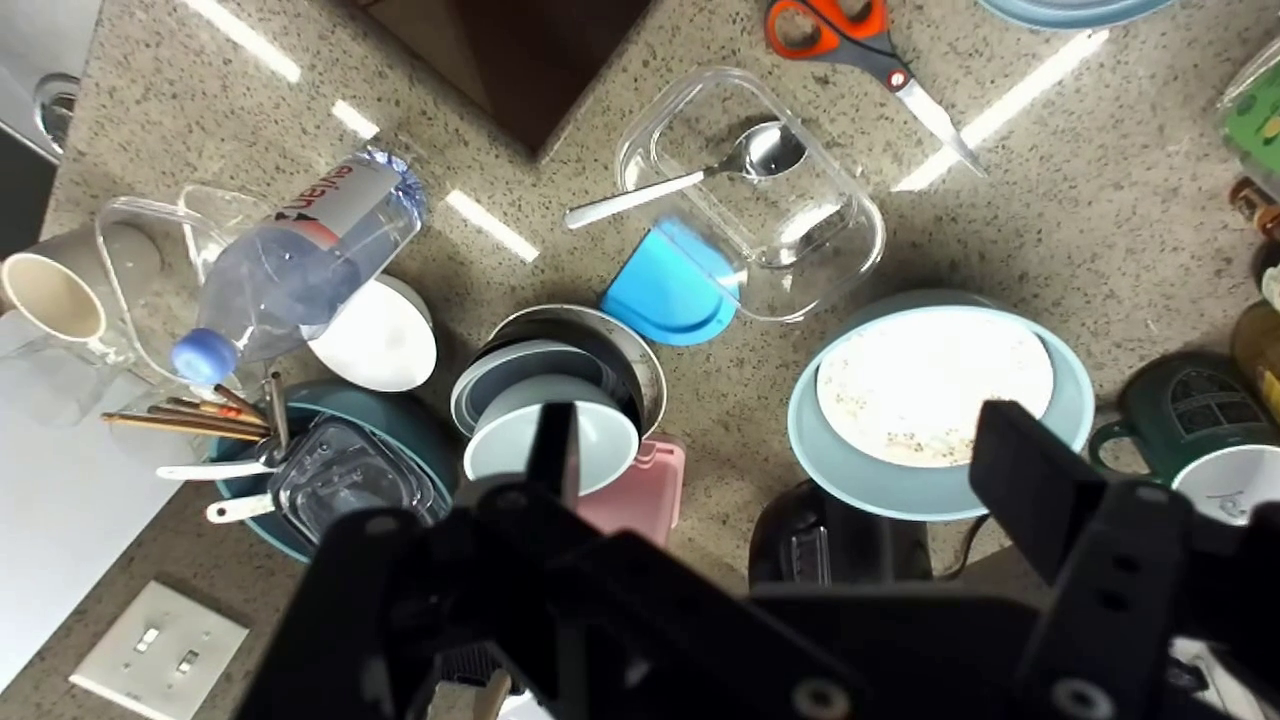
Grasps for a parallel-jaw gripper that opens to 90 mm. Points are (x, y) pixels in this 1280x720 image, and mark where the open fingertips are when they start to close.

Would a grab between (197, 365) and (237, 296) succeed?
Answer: Yes

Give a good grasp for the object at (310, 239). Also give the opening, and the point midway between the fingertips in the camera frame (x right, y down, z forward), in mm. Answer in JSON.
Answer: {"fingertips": [[170, 300], [281, 370]], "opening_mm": 73, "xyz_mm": [-255, -15, 448]}

